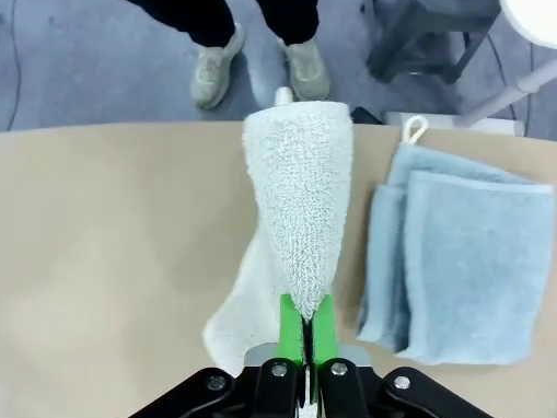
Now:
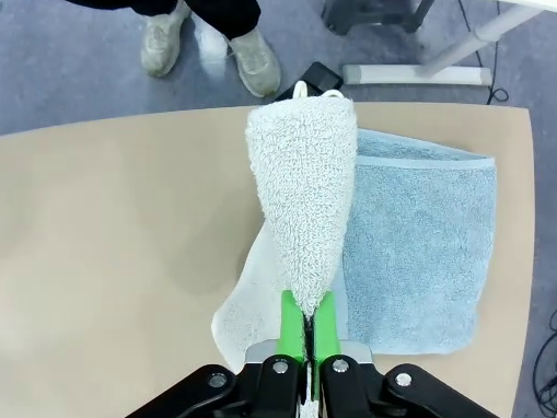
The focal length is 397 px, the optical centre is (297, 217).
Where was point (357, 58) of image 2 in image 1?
[398, 106]
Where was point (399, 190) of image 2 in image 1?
[473, 210]
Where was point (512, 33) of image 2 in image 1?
[547, 86]
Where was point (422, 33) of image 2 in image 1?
[461, 85]
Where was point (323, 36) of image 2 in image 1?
[367, 83]
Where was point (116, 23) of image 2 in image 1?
[169, 51]
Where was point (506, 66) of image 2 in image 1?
[537, 119]
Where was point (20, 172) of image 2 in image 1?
[103, 163]
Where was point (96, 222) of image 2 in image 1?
[182, 220]
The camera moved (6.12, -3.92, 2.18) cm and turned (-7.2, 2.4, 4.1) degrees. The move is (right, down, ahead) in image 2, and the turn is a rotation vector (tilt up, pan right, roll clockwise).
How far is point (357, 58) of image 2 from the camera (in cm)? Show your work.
Same point in image 1: (398, 106)
Lens distortion: too large to triangulate
Depth ≈ 119.9 cm
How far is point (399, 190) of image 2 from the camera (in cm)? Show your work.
Same point in image 1: (473, 210)
Lens distortion: too large to triangulate
Depth ≈ 32.7 cm
